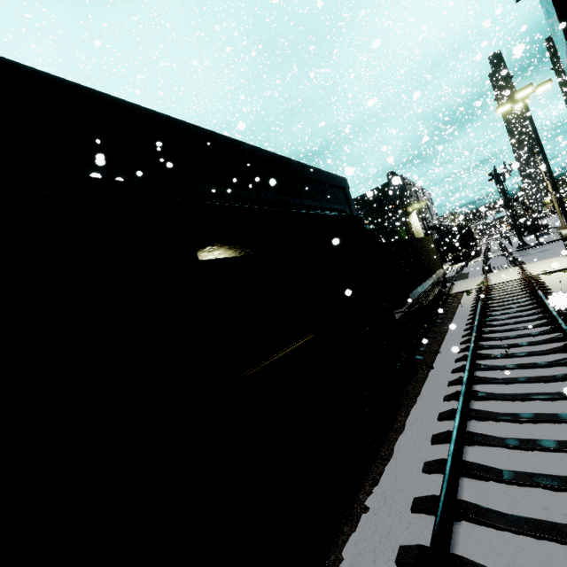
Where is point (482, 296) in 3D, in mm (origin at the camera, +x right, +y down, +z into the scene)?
(9559, 617, 13625)

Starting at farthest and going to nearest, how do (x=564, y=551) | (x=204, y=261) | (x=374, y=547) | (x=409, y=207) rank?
(x=409, y=207), (x=204, y=261), (x=374, y=547), (x=564, y=551)

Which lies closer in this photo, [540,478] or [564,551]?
[564,551]

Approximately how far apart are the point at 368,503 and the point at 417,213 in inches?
1858

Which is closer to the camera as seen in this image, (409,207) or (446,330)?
(446,330)

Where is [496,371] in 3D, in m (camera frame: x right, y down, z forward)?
(5.13, 2.12, 6.83)

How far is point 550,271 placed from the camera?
1588 centimetres

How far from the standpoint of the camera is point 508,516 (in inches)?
130

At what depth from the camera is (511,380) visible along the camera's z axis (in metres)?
6.15

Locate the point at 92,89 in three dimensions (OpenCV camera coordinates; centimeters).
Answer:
(-569, -577, 845)

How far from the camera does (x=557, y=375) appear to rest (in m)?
5.79

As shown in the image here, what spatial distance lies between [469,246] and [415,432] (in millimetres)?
42220

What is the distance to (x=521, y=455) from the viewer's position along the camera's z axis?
13.8 ft

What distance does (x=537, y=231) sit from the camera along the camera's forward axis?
31.9 m

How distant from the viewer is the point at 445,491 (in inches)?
143

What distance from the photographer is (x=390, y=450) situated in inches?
212

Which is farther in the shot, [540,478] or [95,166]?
[95,166]

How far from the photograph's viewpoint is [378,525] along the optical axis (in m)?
3.87

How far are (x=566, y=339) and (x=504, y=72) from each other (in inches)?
250

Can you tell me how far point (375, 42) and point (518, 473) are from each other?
649 cm

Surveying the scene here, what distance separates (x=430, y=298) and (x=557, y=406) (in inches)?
391

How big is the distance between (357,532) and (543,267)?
67.5 feet

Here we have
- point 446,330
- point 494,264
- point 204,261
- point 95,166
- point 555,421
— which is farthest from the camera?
point 494,264
